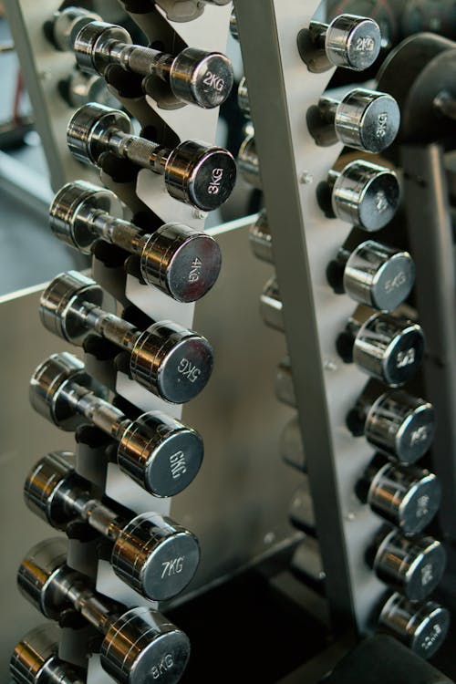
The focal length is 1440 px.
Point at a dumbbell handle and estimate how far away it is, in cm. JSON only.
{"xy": [95, 409], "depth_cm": 152.6}
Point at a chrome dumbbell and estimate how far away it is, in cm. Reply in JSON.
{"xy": [131, 536], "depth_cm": 147.6}
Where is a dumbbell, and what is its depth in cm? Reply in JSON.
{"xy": [136, 440], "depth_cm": 145.2}
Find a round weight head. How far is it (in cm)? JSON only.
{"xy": [155, 556], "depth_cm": 145.4}
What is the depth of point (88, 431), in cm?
154.1
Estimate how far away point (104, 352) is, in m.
1.524
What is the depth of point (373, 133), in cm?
149.0
